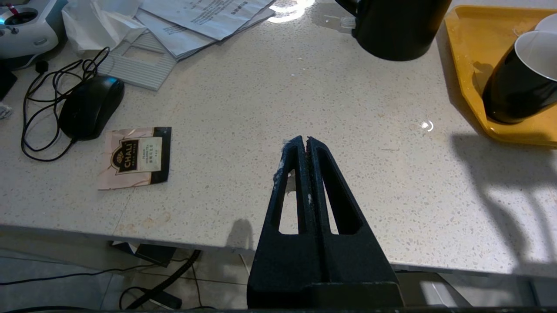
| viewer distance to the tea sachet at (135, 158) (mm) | 381 |
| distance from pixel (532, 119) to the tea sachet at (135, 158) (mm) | 577 |
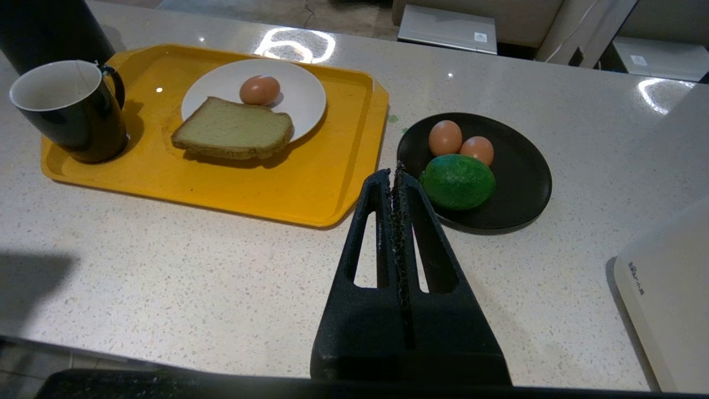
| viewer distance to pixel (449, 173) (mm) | 392 |
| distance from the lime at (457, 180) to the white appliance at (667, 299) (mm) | 211 |
